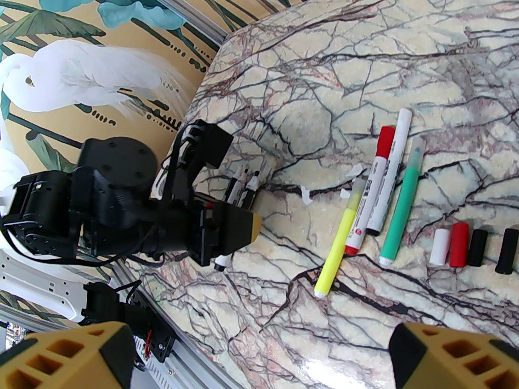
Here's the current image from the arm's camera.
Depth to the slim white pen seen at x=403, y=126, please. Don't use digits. Thirty-one centimetres.
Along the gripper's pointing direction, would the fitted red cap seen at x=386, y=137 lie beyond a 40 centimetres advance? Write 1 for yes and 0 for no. 0
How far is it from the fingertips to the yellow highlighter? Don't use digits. Twenty-three centimetres.
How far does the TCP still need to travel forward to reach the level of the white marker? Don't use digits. Nineteen centimetres.
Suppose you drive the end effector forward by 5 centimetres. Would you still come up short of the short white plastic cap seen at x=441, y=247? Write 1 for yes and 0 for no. 1
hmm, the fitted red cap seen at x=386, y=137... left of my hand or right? Right.
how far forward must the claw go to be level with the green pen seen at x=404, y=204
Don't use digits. Seventeen centimetres.
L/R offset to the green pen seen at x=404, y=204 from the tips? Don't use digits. Right thirteen centimetres.
